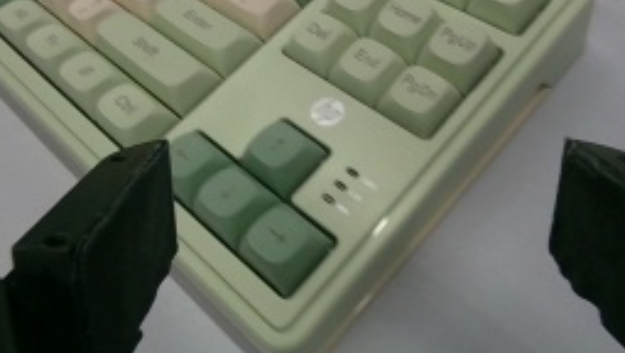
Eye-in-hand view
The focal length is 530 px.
Between point (312, 133) and point (579, 106), the one that comes first in depth is point (312, 133).
Between point (579, 106) and point (415, 185), the distance is 7.6 cm.
For point (104, 234) versus point (363, 290), closer to the camera is point (104, 234).
Point (415, 185) lies at roughly 14.2 cm from the camera.
The distance between the lens and point (265, 312) is 13.2 cm.
